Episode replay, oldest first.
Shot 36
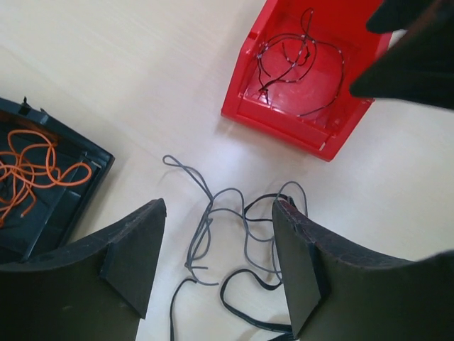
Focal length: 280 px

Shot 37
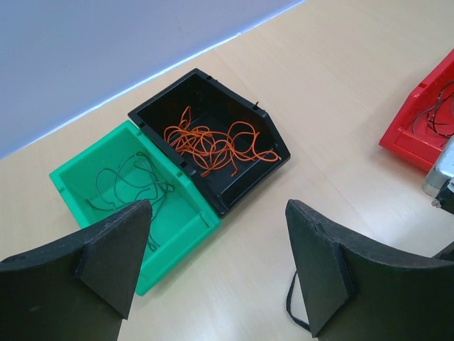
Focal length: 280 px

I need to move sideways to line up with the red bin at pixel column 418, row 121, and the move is 26 centimetres right.
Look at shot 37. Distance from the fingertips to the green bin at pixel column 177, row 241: 18 centimetres.
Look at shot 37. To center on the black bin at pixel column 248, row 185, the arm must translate right.
